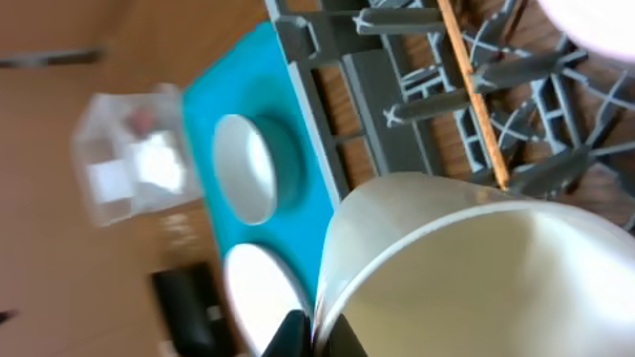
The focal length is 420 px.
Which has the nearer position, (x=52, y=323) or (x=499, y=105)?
(x=499, y=105)

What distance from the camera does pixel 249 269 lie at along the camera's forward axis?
58.1 centimetres

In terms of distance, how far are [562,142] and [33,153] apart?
45.94 inches

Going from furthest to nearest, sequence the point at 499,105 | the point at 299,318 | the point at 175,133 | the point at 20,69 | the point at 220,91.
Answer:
the point at 20,69, the point at 175,133, the point at 220,91, the point at 499,105, the point at 299,318

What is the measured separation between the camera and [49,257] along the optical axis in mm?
1042

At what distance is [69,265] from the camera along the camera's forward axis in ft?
3.493

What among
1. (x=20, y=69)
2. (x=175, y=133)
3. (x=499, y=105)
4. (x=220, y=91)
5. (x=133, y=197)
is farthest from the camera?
(x=20, y=69)

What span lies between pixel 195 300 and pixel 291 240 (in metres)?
0.313

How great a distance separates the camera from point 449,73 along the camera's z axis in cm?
27.6

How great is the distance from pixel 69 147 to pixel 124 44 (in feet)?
1.381

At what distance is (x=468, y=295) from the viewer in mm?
142

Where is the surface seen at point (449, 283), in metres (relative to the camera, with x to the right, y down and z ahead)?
(0.045, 0.036, 0.144)

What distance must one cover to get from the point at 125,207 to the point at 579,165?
2.776ft

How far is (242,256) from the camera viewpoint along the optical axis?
583 millimetres

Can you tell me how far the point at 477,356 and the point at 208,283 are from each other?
64.0 centimetres

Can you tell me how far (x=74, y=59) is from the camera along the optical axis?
3.443 feet

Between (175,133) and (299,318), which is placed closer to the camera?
(299,318)

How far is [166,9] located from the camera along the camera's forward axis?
0.626 metres

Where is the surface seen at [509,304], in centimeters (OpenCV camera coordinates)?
(6.2, 4.0, 13.5)

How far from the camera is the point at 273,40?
0.431 m

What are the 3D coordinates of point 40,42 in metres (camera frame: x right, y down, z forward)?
(-0.582, -0.287, 0.875)

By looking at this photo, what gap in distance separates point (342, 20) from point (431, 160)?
11.5cm

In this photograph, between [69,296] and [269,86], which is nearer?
[269,86]
